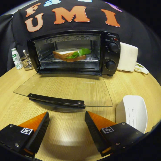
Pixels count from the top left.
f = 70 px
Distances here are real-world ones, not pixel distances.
Could you work out the distance between the spot at column 42, row 97 and the spot at column 114, row 90?

20.7 cm

Of the spot at column 100, row 52 and the spot at column 113, row 80, which one is farther from the camera?

The spot at column 113, row 80

Report the depth value at the spot at column 114, row 90.

21.7 cm

Range to the spot at column 42, row 97?

12.8 cm

